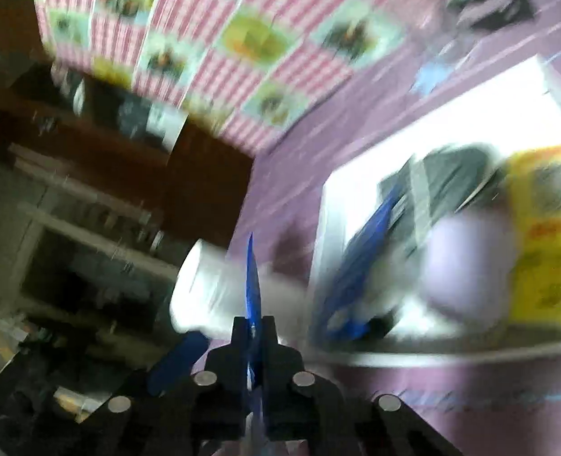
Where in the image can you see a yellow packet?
(555,237)

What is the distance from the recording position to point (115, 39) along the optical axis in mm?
377

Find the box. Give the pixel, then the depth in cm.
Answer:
[338, 192], 31.8 cm

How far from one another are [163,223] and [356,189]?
130.6cm

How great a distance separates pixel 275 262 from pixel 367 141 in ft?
0.750

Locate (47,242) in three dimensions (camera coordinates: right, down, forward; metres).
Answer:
(-2.454, 0.090, 2.159)

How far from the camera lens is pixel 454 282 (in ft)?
0.479

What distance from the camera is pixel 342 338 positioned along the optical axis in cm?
16.3

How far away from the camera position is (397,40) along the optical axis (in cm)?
36.0

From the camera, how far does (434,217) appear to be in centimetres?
16.3

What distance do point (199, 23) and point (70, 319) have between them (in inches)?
117.13

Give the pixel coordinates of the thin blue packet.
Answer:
(251, 273)

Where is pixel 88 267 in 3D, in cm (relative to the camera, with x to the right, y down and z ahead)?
(-212.3, 39.4, 251.4)

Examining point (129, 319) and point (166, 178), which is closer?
point (166, 178)

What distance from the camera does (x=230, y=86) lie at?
1.697ft

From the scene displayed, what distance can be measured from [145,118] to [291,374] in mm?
925

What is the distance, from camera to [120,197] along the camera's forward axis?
47.61 inches

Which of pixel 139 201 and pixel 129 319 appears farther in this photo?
pixel 129 319

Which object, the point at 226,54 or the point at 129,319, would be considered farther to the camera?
the point at 129,319

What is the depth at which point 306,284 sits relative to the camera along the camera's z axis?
0.337 metres
